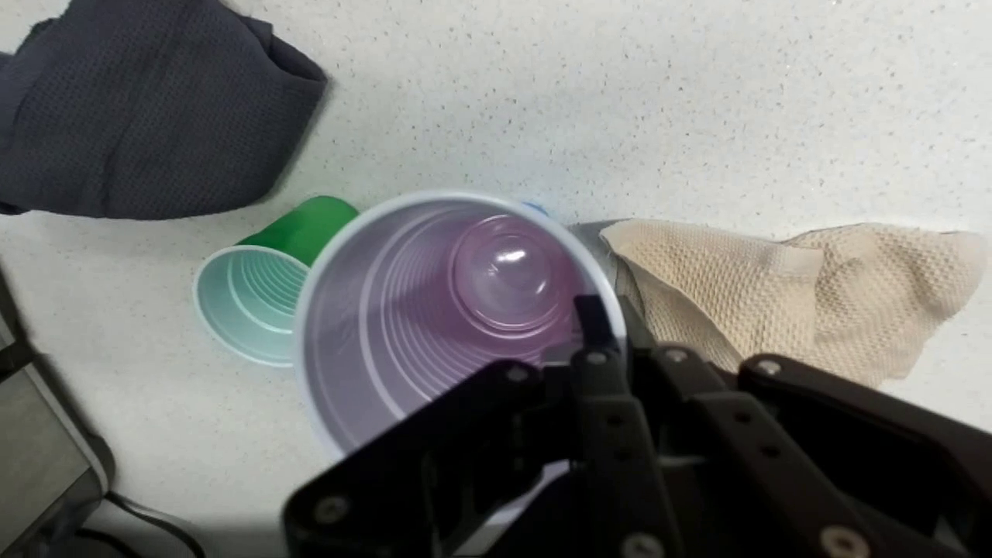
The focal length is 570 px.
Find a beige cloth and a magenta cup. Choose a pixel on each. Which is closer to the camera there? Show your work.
Beige cloth: pixel (835, 299), depth ≈ 42.7 cm
Magenta cup: pixel (449, 276), depth ≈ 24.8 cm
Compare the depths: 24.8 < 42.7
Closer: magenta cup
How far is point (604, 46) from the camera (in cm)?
36.7
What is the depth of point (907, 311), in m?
0.433
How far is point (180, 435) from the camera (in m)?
0.600
